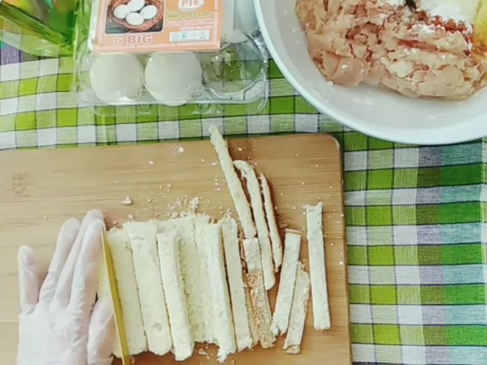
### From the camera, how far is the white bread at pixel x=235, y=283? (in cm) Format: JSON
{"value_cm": 89.7}

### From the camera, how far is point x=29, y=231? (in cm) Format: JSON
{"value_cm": 95.6}

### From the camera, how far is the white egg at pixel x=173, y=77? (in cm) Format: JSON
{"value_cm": 85.5}

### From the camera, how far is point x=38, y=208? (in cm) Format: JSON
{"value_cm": 95.3}

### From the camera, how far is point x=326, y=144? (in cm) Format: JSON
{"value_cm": 88.8}

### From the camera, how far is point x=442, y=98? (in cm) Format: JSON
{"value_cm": 80.1}

